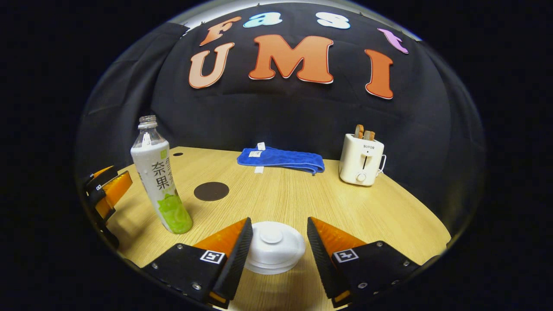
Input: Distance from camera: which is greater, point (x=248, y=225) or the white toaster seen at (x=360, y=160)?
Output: The white toaster seen at (x=360, y=160) sits farther back.
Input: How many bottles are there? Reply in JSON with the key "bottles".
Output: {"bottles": 1}
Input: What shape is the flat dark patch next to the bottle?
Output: It is round.
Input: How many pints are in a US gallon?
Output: Eight pints
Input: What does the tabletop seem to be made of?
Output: It seems to be made of light wood or a wood-look material.
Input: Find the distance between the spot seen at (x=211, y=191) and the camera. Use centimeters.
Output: Estimated at 33.5 cm.
